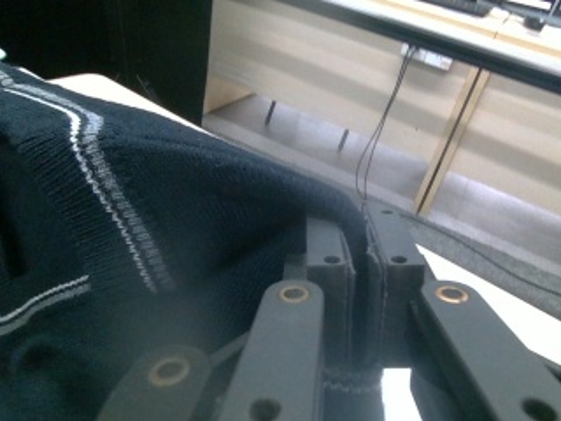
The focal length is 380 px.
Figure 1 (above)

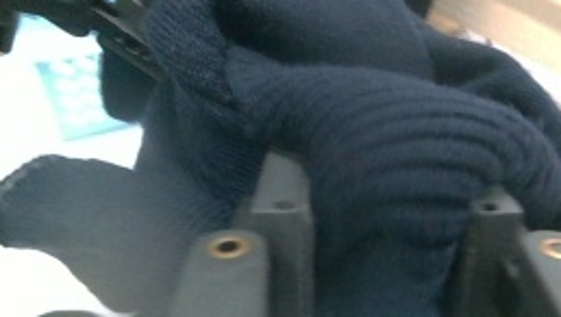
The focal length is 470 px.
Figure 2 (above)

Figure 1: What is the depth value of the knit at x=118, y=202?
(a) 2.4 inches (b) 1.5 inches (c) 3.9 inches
c
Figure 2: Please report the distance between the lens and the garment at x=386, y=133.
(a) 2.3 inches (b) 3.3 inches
b
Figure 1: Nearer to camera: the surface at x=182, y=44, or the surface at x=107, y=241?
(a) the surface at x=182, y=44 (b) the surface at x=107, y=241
b
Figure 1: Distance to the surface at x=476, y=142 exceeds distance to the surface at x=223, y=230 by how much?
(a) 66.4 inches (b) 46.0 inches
b
